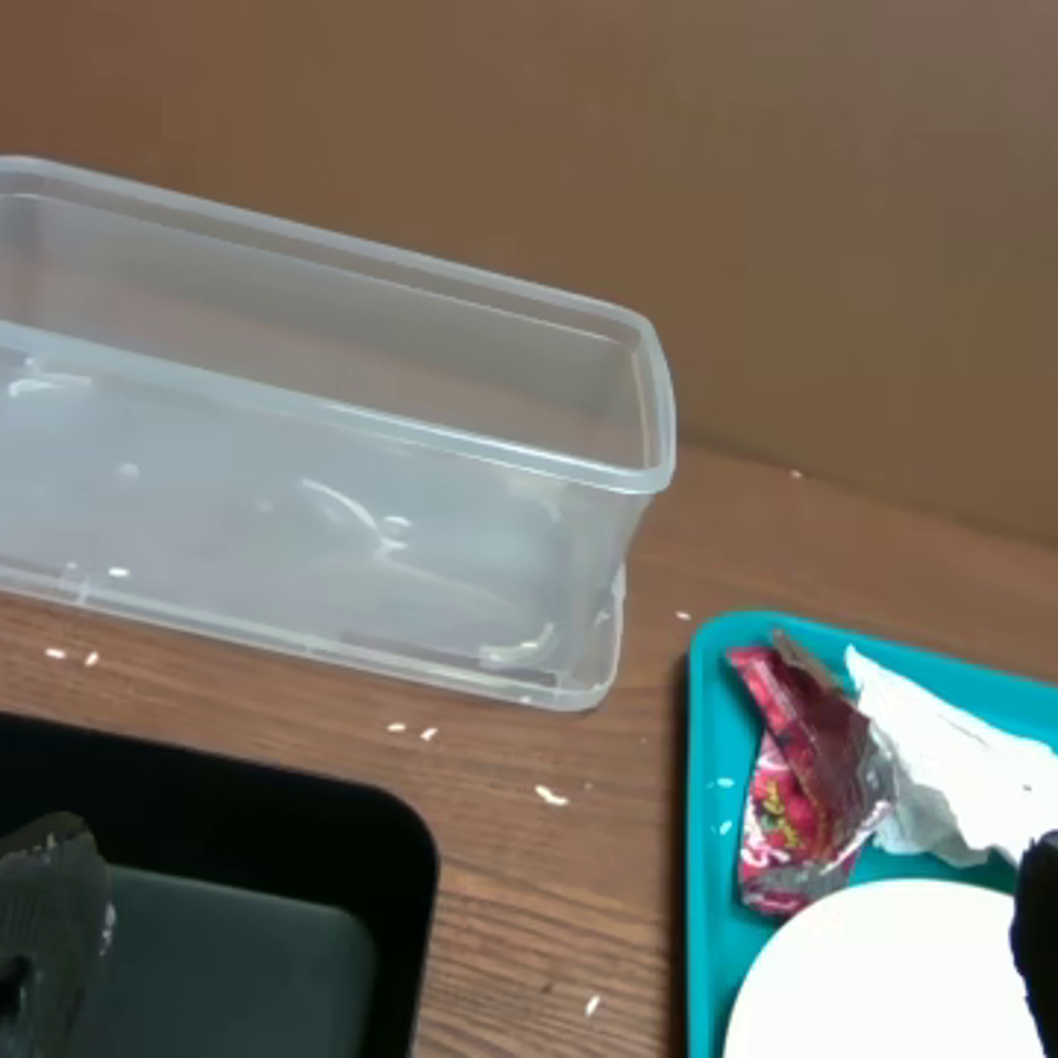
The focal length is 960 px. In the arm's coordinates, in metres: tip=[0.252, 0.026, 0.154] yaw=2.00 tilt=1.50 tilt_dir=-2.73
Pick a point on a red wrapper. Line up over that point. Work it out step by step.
Red wrapper: pixel (800, 780)
Spot straight below the gripper: below the picture
Error right in the picture: about 0.127 m
Error up in the picture: about 0.185 m
Picture right, in the arm's axes = (cos(yaw), sin(yaw)) = (cos(2.00), sin(2.00)) = (-0.416, 0.909)
Picture up, in the arm's axes = (-sin(yaw), cos(yaw)) = (-0.909, -0.416)
Move = error right * picture right + error up * picture up = 0.127 * (-0.416, 0.909) + 0.185 * (-0.909, -0.416) = (-0.221, 0.038) m
Target = tip + move = (0.252, 0.026) + (-0.221, 0.038) = (0.031, 0.064) m
Length of the move = sqrt((-0.221)^2 + 0.038^2) = 0.224 m
Lined up before moving (within 0.02 m)? 0.224 >= 0.02, so no
